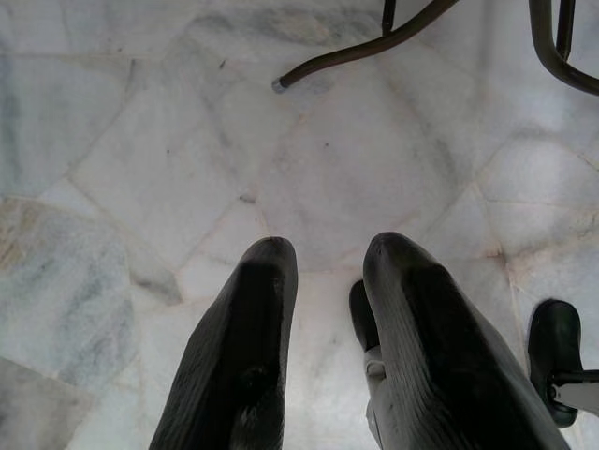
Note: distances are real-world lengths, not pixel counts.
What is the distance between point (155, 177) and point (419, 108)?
0.537m

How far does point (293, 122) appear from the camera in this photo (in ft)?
2.399

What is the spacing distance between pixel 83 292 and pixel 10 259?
0.191 metres

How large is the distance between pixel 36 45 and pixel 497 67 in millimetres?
999

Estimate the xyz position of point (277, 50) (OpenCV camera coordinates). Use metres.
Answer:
(-0.049, -0.351, 0.753)

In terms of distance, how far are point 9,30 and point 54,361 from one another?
2.505 feet

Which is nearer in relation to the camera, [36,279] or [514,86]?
[514,86]

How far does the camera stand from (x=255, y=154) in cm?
73.6

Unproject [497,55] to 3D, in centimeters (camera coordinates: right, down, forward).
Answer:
(36.1, -31.2, 68.7)

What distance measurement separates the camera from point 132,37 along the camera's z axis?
2.724 ft

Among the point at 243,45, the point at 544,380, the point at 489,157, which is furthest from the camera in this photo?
the point at 243,45

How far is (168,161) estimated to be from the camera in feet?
2.514

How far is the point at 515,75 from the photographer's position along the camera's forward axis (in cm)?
67.9

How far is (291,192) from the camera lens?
71.8cm

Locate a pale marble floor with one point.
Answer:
(328,179)

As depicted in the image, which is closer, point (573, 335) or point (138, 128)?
point (573, 335)

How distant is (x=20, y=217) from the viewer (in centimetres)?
80.9

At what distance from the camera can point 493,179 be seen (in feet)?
2.178
